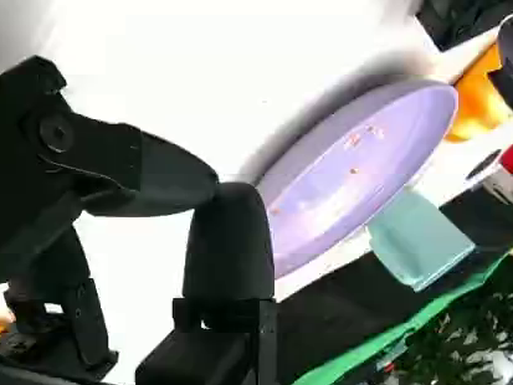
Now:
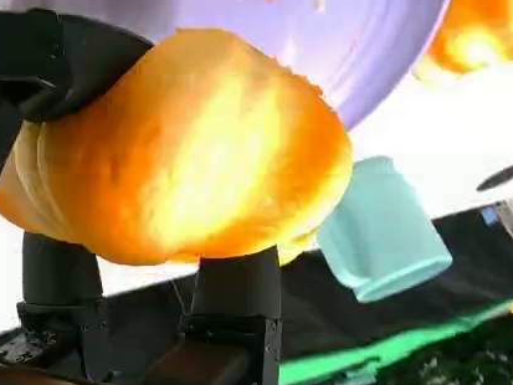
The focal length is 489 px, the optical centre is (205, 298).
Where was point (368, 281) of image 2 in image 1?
[422, 277]
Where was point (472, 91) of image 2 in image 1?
hidden
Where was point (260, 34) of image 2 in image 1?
[348, 156]
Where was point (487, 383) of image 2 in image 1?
[502, 323]
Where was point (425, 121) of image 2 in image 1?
[432, 156]
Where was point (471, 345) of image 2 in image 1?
[478, 292]
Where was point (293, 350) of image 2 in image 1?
[350, 342]
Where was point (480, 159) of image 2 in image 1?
[467, 161]
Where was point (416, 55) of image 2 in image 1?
[438, 141]
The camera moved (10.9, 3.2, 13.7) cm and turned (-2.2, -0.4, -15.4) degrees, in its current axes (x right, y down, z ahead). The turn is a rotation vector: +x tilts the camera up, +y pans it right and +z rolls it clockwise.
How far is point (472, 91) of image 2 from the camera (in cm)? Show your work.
Match in image 1: hidden, so can't triangulate
Depth by eye ≈ 33.5 cm
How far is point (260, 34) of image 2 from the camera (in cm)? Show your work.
Match in image 1: (348, 156)
Lens distortion: small
Corrected for the turn = (348, 156) rotated by (2.2, 0.4, 15.4) degrees = (389, 180)
Disparity in y = 180 − 34 = 146 px
Pixels from centre = 180 − 298 = -118 px
Depth = (focal length × move down − pixels from centre × move ahead) / disparity = (489 × 3.2 − (-118) × 13.7) / 146 = (1564.8 − (-1616.6)) / 146 = 3181.4 / 146 = 21.8 cm
